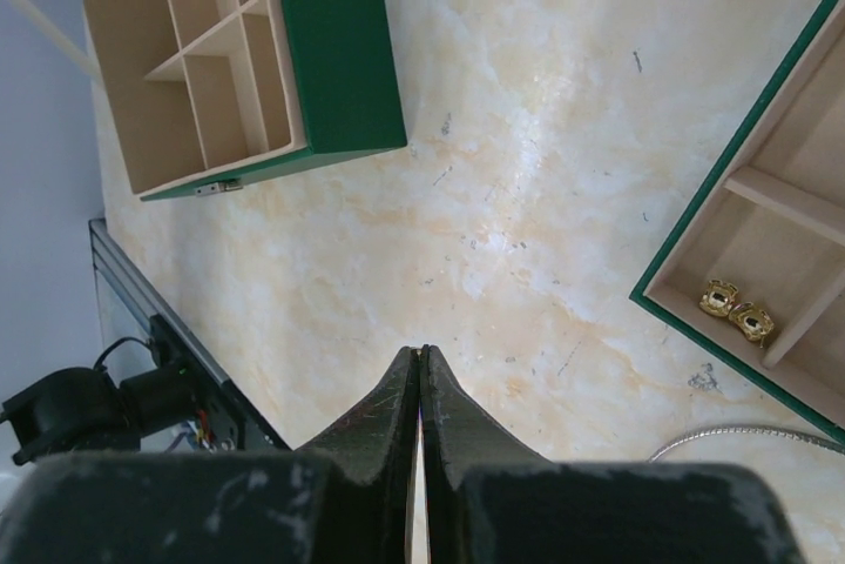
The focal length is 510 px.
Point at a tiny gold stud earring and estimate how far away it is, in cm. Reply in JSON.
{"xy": [747, 316], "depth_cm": 16.6}
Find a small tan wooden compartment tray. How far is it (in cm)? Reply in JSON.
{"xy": [805, 223], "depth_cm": 13.9}
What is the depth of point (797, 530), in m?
0.179
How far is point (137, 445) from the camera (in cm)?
47.6
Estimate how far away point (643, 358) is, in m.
0.203
